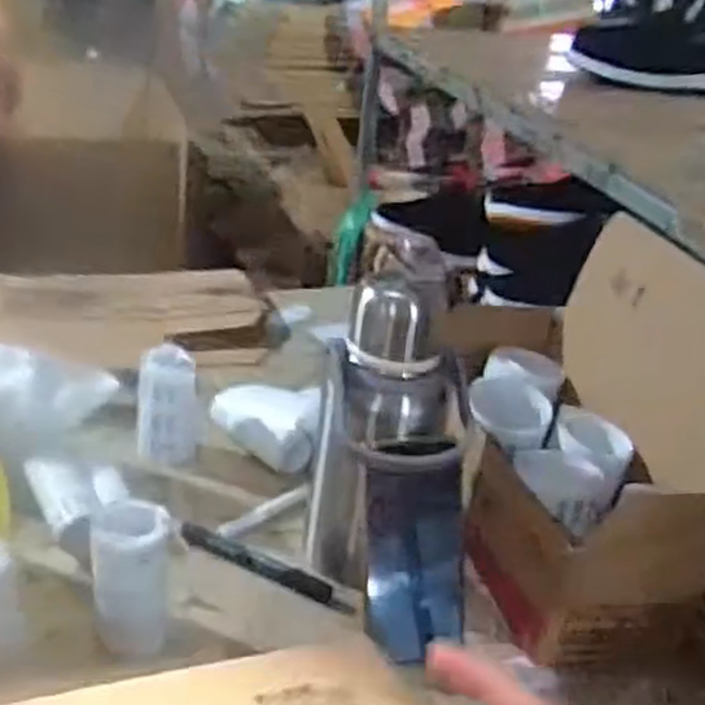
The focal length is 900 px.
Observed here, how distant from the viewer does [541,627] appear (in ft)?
2.148

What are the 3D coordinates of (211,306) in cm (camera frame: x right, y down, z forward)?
(-17.7, -5.7, 113.7)

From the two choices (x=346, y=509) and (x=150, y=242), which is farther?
(x=150, y=242)

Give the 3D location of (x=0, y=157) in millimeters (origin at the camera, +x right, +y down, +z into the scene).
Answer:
(-908, -502, 2351)

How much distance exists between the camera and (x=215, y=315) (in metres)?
1.102

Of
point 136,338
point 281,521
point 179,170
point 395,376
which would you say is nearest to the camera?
point 395,376

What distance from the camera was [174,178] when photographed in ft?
7.763

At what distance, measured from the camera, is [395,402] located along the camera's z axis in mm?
655

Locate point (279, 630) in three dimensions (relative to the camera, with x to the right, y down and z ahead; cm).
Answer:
(-5.6, 21.3, 68.5)

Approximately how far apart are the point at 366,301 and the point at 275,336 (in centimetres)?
52.0

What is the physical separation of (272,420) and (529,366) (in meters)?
0.250

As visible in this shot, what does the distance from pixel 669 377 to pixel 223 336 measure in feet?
1.770

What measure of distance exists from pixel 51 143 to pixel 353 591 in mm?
2007

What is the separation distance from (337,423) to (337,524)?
0.269 feet

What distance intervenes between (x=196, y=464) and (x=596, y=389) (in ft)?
1.912

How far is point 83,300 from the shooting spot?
113.3 cm

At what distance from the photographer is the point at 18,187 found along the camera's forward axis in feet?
7.804

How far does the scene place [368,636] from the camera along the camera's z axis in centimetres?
67.1

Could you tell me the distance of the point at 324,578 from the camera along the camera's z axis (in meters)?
0.689

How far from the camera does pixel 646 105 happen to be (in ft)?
3.563

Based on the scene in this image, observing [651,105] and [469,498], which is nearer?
[469,498]

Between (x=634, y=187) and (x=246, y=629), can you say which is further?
(x=634, y=187)

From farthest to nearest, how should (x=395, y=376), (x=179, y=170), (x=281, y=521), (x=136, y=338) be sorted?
(x=179, y=170)
(x=136, y=338)
(x=281, y=521)
(x=395, y=376)
